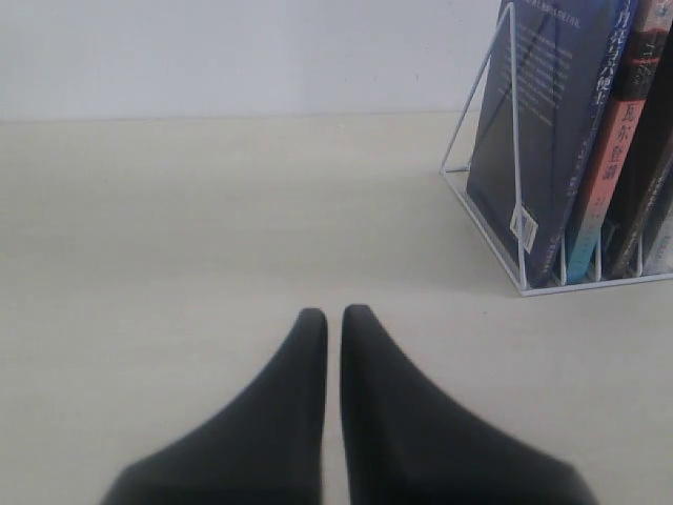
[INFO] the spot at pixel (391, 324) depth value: 36.6 cm
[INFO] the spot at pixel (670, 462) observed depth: 28.1 cm
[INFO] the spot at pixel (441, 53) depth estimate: 63.8 cm
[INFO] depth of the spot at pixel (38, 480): 28.2 cm
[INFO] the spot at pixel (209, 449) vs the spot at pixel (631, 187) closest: The spot at pixel (209, 449)
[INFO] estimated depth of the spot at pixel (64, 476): 28.4 cm
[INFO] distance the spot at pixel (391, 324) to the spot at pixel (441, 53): 40.3 cm
